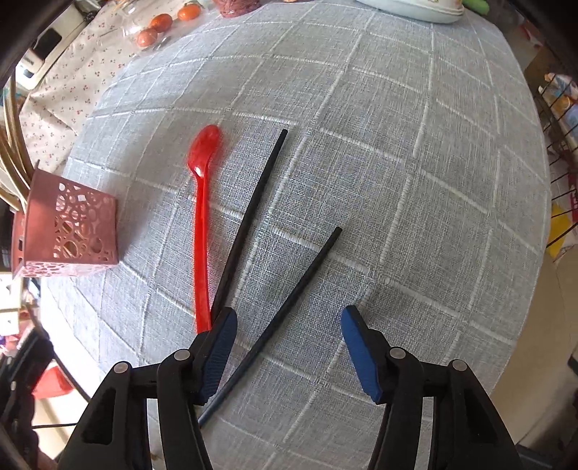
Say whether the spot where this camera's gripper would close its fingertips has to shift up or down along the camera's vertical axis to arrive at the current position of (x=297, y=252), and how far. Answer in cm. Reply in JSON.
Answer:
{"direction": "up", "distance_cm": 3.8}

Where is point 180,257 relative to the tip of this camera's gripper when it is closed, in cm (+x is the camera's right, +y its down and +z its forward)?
(-7.7, -3.4, 1.1)

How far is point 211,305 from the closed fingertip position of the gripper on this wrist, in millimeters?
51

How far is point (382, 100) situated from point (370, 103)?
0.010 m

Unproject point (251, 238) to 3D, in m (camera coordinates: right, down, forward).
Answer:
(-0.023, -0.010, 0.130)

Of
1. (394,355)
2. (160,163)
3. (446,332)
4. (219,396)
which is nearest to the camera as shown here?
(394,355)

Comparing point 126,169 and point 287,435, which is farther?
point 126,169

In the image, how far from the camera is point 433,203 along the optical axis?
0.112 m

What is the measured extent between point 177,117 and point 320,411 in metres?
0.253

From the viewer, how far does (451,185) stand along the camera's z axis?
11.0 centimetres

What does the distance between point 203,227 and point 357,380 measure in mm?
134

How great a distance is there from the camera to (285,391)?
0.122m

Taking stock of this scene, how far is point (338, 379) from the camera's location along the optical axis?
4.61 inches

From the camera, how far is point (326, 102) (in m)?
0.126

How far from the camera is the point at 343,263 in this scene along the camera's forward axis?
0.395ft

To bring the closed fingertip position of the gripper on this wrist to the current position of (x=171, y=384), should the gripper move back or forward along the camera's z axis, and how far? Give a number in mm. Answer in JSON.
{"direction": "back", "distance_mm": 72}

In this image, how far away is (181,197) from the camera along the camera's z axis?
0.465 ft

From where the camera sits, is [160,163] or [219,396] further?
[160,163]

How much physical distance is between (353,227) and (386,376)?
80 mm

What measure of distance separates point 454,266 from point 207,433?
0.725 ft

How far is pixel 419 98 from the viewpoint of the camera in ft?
0.372

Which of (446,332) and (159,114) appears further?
(159,114)

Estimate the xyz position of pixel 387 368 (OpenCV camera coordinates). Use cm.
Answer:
(3.7, 4.3, 7.1)

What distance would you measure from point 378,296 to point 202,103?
0.196 metres

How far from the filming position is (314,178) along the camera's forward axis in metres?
0.126

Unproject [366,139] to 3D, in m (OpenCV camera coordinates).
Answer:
(0.048, -0.073, 0.121)

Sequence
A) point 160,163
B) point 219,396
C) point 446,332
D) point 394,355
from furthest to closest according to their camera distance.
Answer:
point 160,163 > point 219,396 > point 446,332 > point 394,355
